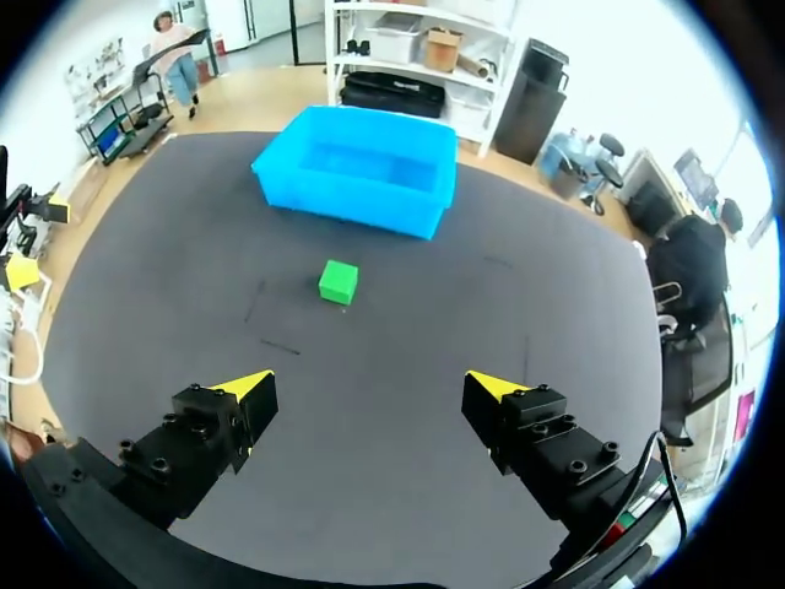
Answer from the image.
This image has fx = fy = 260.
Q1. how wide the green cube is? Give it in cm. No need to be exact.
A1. roughly 3cm

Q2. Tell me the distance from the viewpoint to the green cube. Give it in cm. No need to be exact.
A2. roughly 24cm

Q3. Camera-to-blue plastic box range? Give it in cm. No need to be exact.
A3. roughly 28cm

